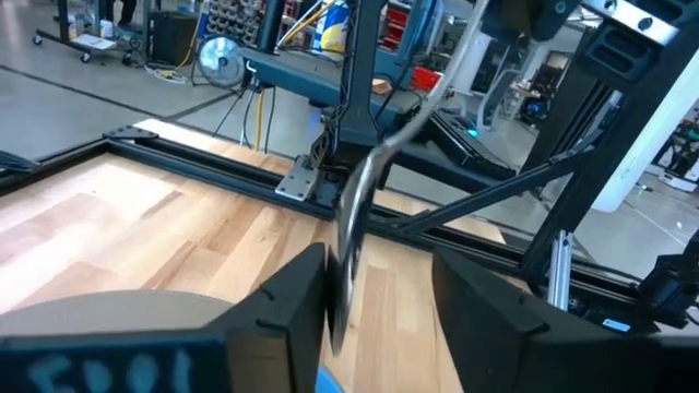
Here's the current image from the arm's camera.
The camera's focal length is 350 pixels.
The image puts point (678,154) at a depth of four hundred thirty-one centimetres.
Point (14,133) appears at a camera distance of two hundred twelve centimetres.
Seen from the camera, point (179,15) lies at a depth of three hundred ninety-four centimetres.
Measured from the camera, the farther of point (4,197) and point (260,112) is point (260,112).
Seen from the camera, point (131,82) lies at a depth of three hundred forty-five centimetres.
